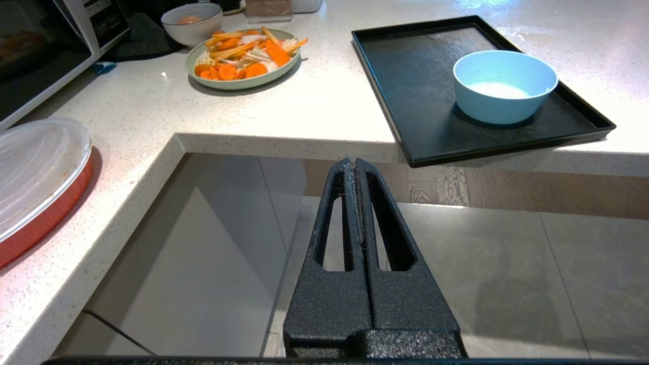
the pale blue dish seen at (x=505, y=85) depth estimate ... 45.5 cm.
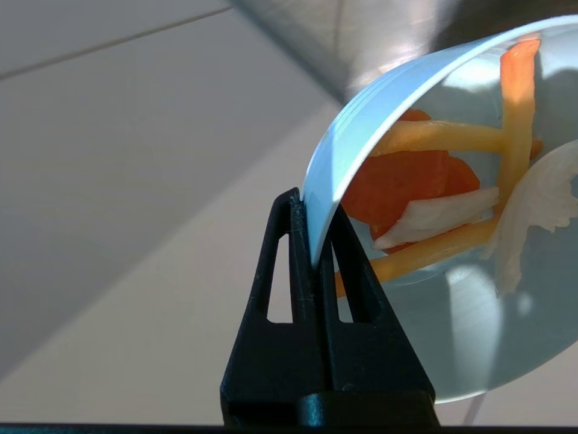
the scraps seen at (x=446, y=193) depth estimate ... 17.9 cm.
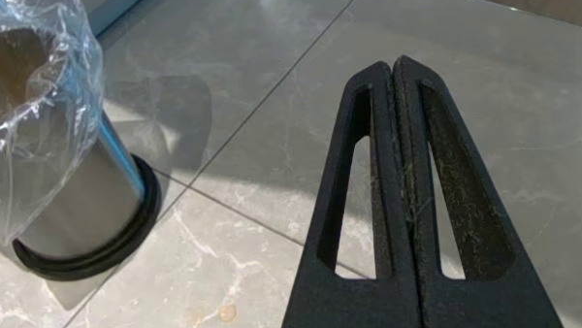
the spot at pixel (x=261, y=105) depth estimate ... 105.4 cm.
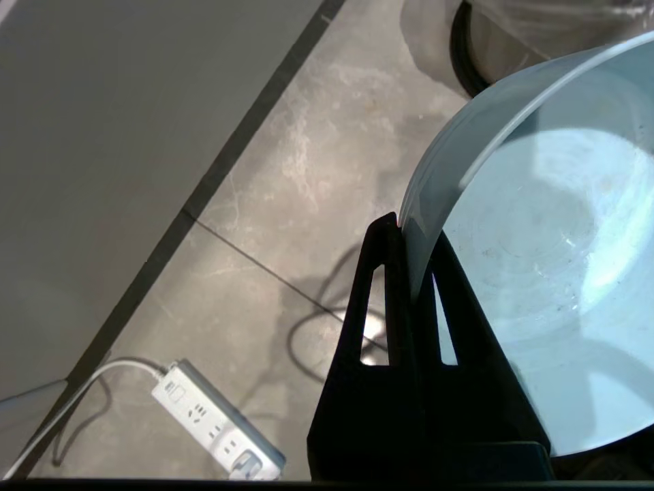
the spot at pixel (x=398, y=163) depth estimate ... 64.1 cm.
